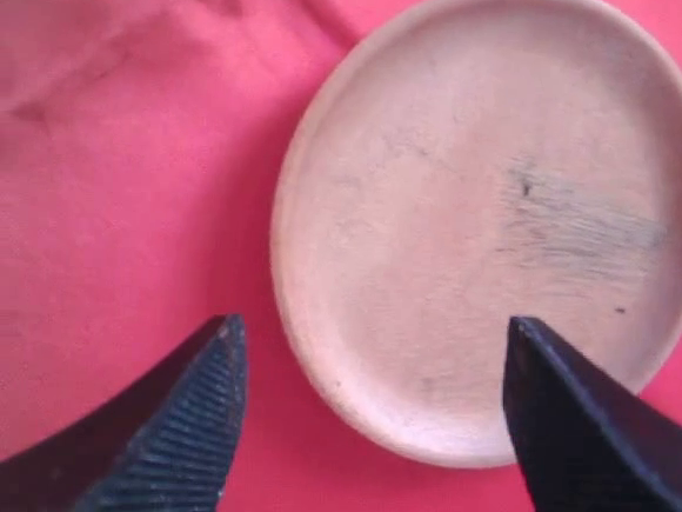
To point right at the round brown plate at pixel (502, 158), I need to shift four centimetres to the right and two centimetres up.
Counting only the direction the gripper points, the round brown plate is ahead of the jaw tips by eight centimetres.
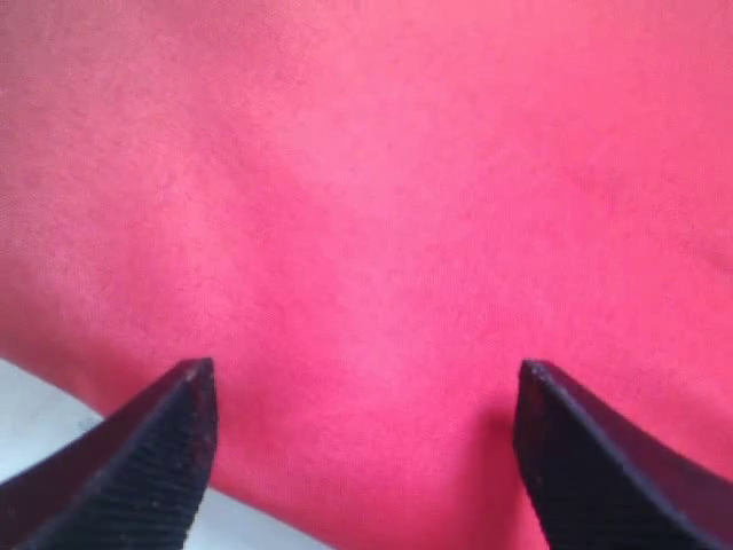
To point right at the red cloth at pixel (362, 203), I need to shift zero centimetres to the left and four centimetres up.
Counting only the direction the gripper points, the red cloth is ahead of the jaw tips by three centimetres.
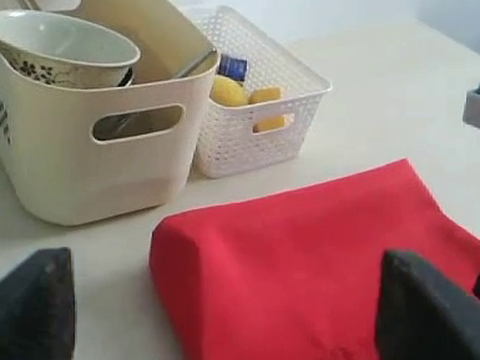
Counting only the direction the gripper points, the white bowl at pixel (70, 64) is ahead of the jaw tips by thirty-four centimetres.
